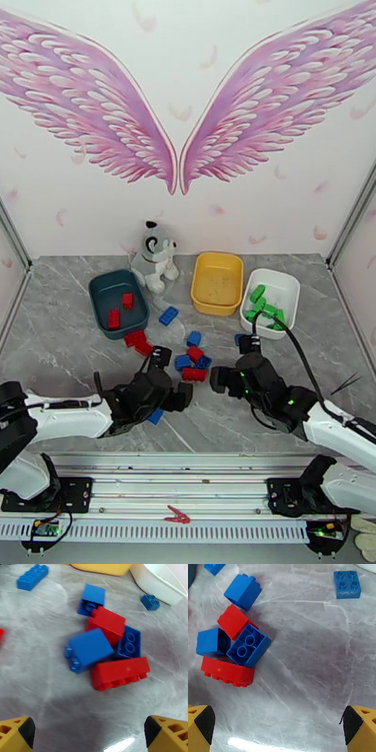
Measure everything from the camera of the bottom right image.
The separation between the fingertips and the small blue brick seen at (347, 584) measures 6 inches.
